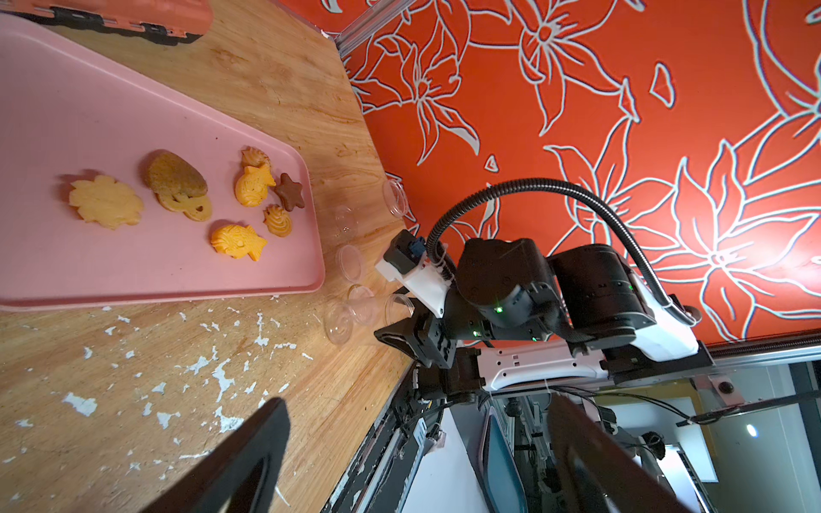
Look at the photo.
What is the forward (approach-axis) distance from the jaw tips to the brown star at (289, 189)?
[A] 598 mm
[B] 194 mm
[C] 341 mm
C
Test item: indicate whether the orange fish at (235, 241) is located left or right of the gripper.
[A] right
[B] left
B
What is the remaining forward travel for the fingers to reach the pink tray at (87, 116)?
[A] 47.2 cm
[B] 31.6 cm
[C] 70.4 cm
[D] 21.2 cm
D
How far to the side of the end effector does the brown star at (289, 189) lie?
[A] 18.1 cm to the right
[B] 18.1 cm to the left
B
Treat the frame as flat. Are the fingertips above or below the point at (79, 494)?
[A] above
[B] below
A
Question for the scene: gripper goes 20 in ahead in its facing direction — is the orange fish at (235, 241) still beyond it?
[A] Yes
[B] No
B
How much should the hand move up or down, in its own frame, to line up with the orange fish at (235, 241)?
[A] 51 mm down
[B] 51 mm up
A
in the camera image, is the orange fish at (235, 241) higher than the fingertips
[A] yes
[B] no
A
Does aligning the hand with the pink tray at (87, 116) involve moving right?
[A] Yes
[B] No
B
